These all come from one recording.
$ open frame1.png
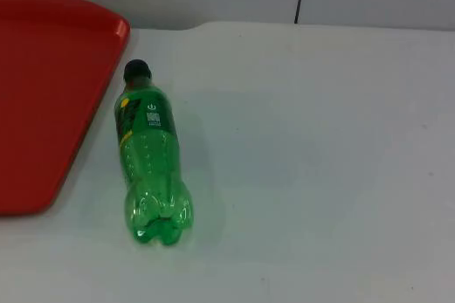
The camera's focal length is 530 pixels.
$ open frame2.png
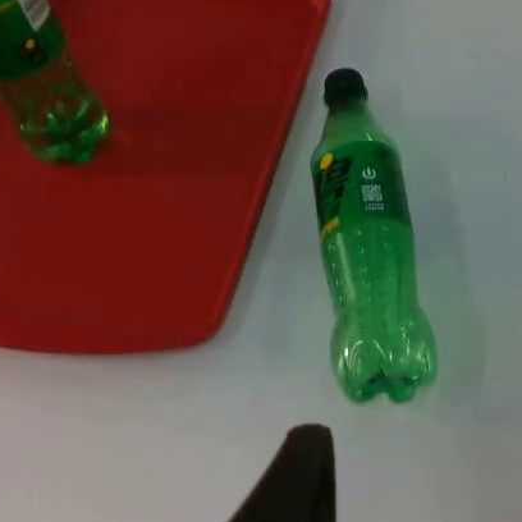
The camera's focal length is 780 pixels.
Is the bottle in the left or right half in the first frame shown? left
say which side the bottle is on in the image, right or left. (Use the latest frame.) right
